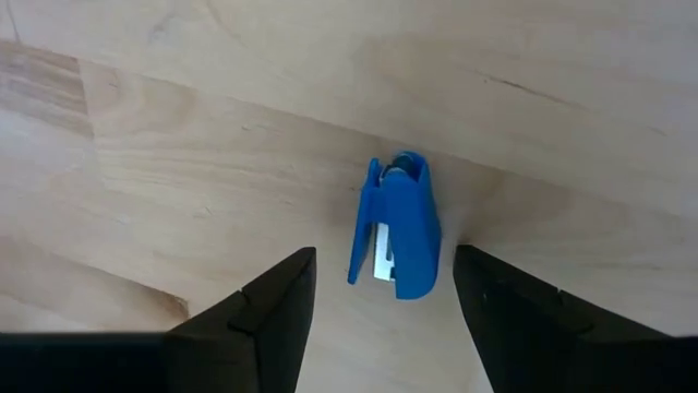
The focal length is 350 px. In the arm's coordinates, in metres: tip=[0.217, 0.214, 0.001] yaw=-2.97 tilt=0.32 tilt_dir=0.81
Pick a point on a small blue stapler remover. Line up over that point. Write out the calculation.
Small blue stapler remover: at (396, 205)
Spot straight below the gripper: (384, 258)
Gap right in the picture: about 0.004 m
Gap up in the picture: about 0.027 m
Picture right, in the arm's axes = (cos(yaw), sin(yaw)) = (cos(-2.97), sin(-2.97)) = (-0.985, -0.171)
Picture up, in the arm's axes = (-sin(yaw), cos(yaw)) = (0.171, -0.985)
Move = gap right * picture right + gap up * picture up = 0.004 * (-0.985, -0.171) + 0.027 * (0.171, -0.985) = (0.001, -0.027) m
Goal = tip + move = (0.217, 0.214) + (0.001, -0.027) = (0.218, 0.187) m
Length of the move = sqrt(0.001^2 + (-0.027)^2) = 0.027 m
Lined up before moving (within 0.02 m)? 0.027 >= 0.02, so no
